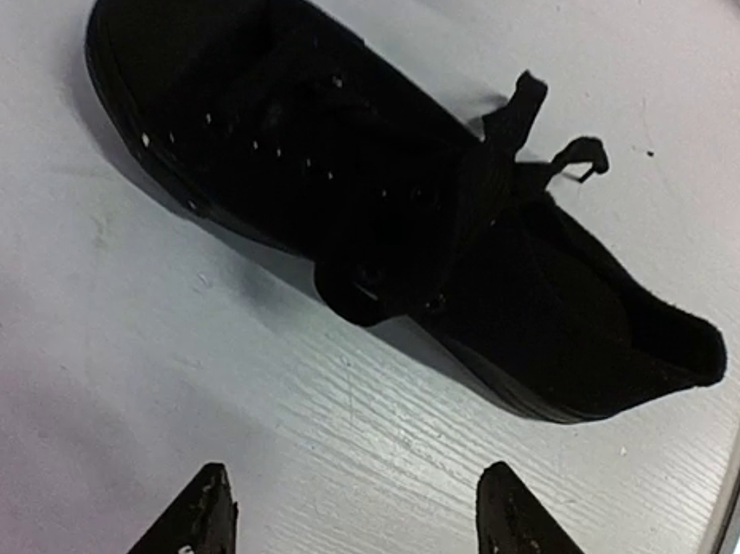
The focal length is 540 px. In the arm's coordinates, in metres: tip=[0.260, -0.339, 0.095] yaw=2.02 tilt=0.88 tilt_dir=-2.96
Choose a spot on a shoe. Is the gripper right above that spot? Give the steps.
Shoe: pixel (253, 107)
Spot straight below the gripper: (287, 455)
Error right in the image ≈ -0.023 m
Error up in the image ≈ 0.101 m
Image right, in the arm's axes = (cos(yaw), sin(yaw)) = (cos(2.02), sin(2.02)) = (-0.434, 0.901)
Image up, in the arm's axes = (-sin(yaw), cos(yaw)) = (-0.901, -0.434)
Move = error right * image right + error up * image up = -0.023 * (-0.434, 0.901) + 0.101 * (-0.901, -0.434) = (-0.081, -0.065) m
Target = tip + move = (0.260, -0.339) + (-0.081, -0.065) = (0.179, -0.404) m
Length of the move = sqrt((-0.081)^2 + (-0.065)^2) = 0.104 m
Lined up (within 0.02 m)? 0.104 >= 0.02, so no
